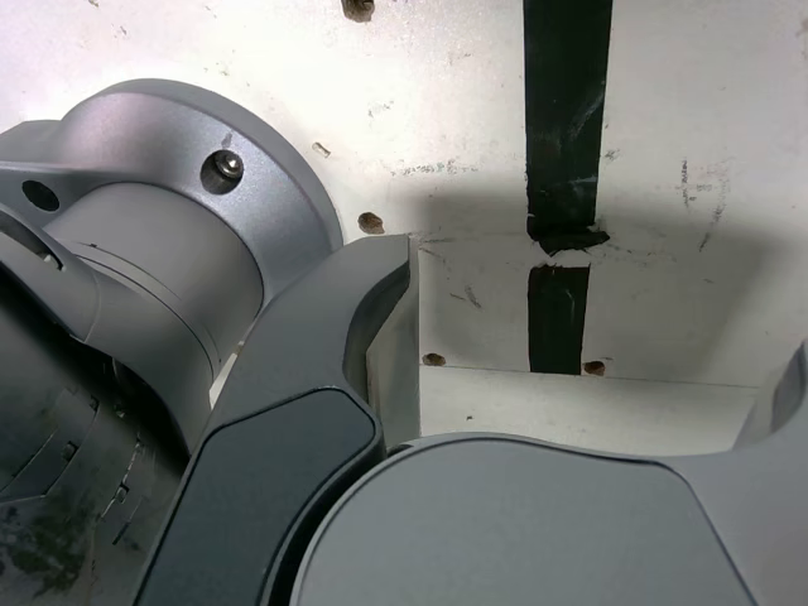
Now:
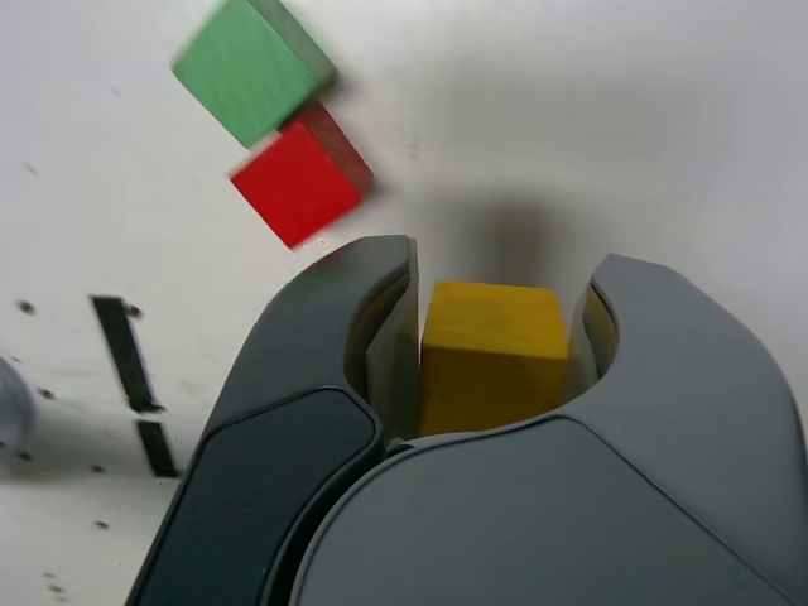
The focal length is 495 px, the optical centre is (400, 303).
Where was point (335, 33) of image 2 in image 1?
out of view
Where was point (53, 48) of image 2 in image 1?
out of view
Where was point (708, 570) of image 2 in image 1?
on the gripper
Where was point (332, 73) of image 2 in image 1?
out of view
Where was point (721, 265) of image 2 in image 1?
out of view
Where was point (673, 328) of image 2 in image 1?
moved
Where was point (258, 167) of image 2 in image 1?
out of view
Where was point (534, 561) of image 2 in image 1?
on the gripper
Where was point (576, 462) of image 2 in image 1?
on the gripper
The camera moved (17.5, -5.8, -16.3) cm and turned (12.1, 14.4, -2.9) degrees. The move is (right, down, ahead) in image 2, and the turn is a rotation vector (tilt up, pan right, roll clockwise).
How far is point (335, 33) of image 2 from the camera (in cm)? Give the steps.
In image 1: out of view, so can't triangulate
Depth ≈ 20.3 cm
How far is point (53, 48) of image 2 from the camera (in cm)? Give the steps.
In image 1: out of view, so can't triangulate
Depth ≈ 21.1 cm
